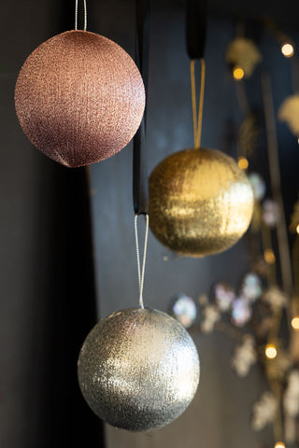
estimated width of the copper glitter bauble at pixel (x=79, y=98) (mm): 78
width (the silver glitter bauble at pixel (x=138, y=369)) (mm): 78
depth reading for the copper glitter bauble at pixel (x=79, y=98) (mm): 502
